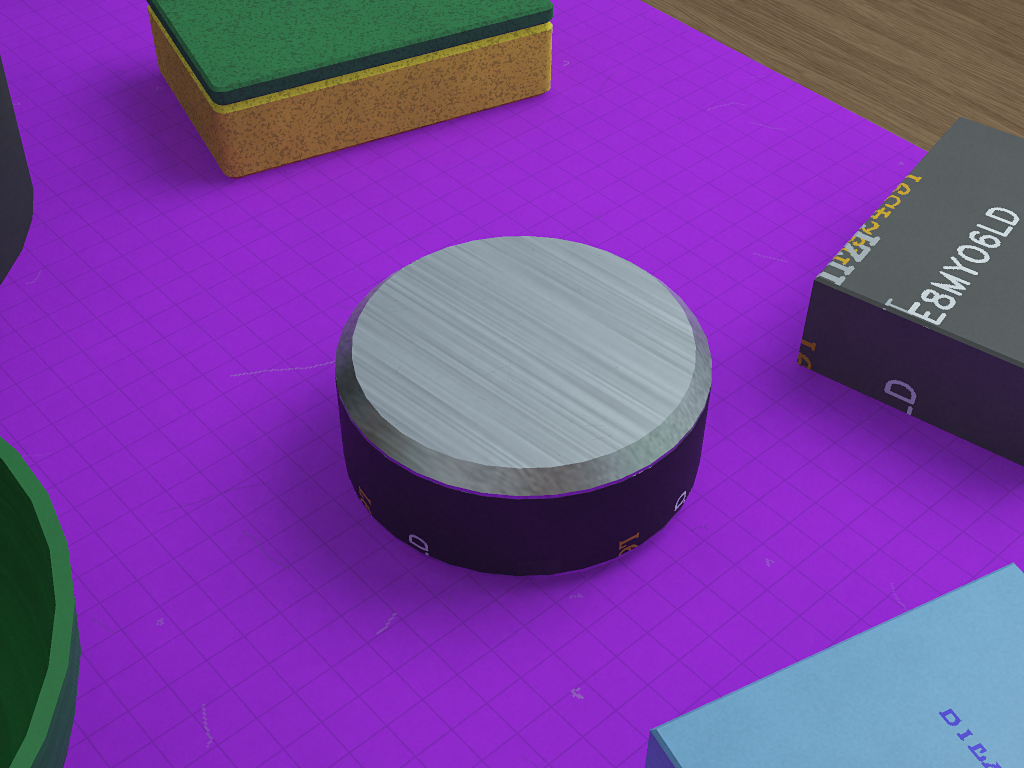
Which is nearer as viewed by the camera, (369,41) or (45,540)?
(45,540)

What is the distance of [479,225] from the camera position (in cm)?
40.0

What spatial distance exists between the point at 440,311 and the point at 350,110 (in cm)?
12.1

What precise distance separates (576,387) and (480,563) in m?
0.043

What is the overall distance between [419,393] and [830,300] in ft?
0.353

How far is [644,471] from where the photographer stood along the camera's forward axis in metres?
0.291

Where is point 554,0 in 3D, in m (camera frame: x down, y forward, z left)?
(-0.136, 0.494, -0.015)

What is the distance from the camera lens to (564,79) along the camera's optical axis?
45.6 cm

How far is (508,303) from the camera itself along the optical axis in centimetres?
32.1

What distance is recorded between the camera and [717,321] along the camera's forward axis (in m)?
0.370

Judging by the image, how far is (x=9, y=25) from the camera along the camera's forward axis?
47.8 cm

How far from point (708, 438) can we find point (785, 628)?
0.189 feet

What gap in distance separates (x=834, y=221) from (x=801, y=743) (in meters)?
0.194

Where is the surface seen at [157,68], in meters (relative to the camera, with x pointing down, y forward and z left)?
(-0.104, 0.459, 0.117)

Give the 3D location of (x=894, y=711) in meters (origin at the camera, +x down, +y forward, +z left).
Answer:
(0.060, 0.254, -0.070)

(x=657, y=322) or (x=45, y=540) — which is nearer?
(x=45, y=540)

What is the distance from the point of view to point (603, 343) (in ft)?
1.022

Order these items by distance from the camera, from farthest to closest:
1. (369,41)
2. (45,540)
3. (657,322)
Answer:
1. (369,41)
2. (657,322)
3. (45,540)

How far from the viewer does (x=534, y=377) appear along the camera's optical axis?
0.303 meters

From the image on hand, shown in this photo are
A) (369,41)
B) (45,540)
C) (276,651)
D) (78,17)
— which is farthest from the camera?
(78,17)

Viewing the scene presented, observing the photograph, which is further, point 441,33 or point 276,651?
point 441,33

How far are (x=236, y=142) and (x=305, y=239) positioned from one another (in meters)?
0.038

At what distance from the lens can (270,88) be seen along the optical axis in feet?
1.307
